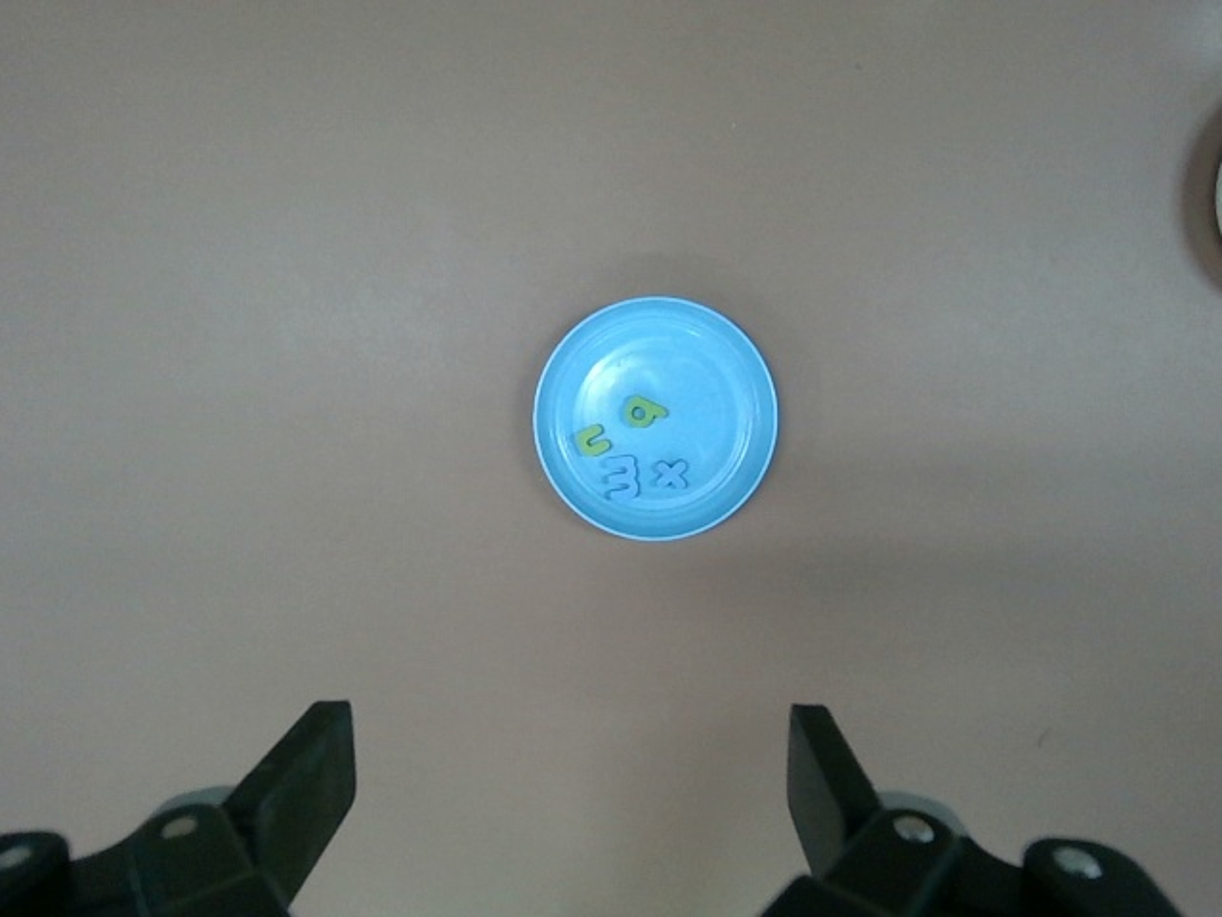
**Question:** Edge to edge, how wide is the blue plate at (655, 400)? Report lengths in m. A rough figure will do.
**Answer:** About 0.20 m.

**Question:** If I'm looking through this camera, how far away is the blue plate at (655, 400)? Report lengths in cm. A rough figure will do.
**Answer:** About 62 cm.

